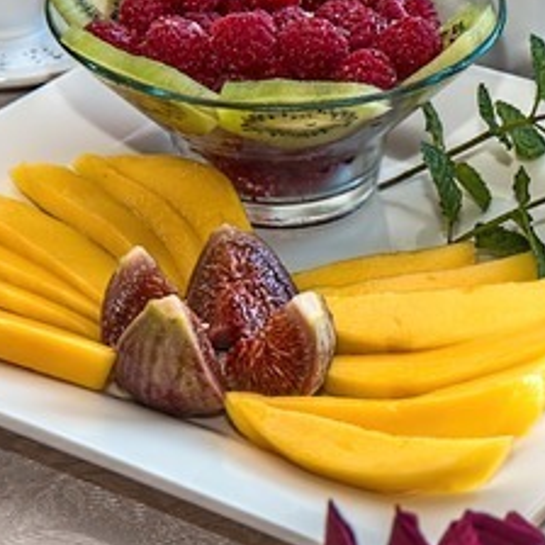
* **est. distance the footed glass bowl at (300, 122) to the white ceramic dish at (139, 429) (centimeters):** 14.9
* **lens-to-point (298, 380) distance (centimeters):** 101.5
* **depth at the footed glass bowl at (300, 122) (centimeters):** 110.4
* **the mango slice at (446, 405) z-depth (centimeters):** 98.4
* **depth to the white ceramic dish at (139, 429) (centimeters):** 101.0
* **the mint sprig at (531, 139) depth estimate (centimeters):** 114.8
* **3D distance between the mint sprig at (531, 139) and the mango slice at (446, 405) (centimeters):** 19.1
